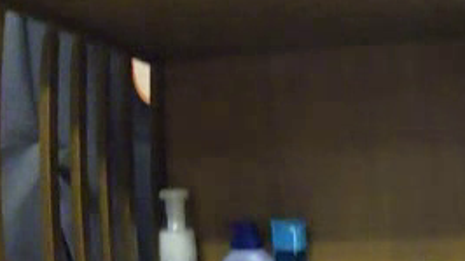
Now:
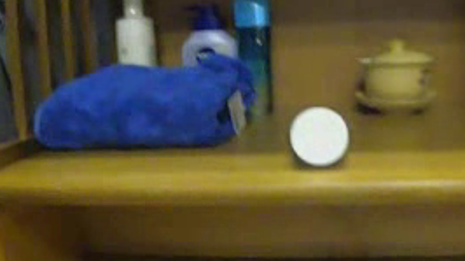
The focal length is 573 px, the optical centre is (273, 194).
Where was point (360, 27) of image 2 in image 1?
[398, 243]
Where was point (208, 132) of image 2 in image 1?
out of view
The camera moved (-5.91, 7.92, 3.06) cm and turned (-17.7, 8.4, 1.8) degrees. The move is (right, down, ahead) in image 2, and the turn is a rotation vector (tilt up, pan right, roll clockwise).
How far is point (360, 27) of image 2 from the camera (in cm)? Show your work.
Match in image 1: (398, 243)
Lens distortion: too large to triangulate
Depth ~ 69.4 cm
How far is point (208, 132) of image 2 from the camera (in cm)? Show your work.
Match in image 1: out of view, so can't triangulate
Depth ~ 48.5 cm
